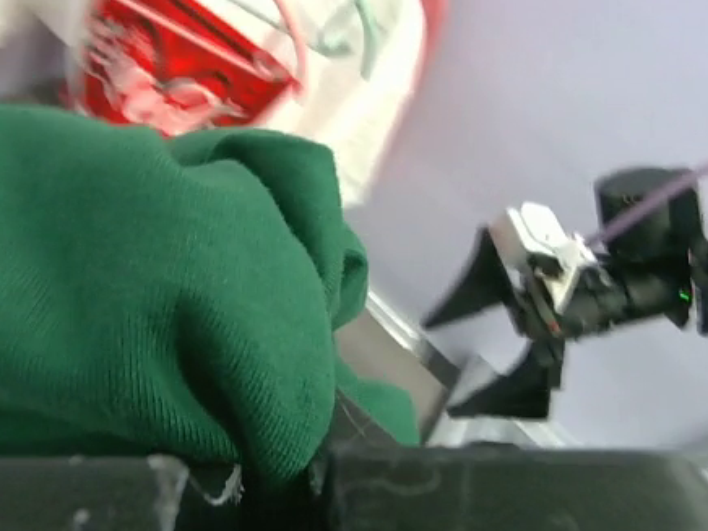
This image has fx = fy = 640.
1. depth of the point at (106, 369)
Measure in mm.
about 74 millimetres
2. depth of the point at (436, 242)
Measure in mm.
about 954 millimetres
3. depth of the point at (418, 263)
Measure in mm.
about 985 millimetres
